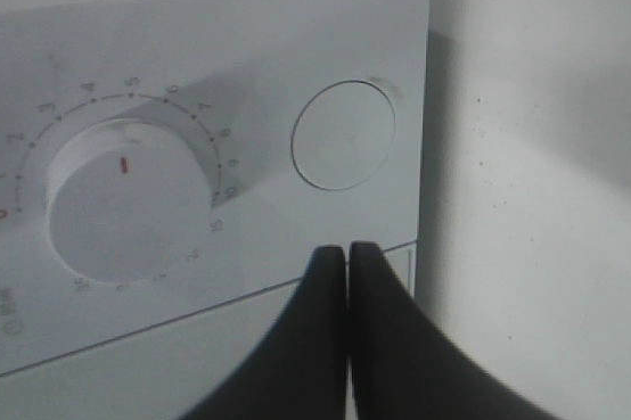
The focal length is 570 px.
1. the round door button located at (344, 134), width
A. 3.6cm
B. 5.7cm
A. 3.6cm
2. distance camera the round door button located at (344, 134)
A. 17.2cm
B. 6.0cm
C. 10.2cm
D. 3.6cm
A. 17.2cm
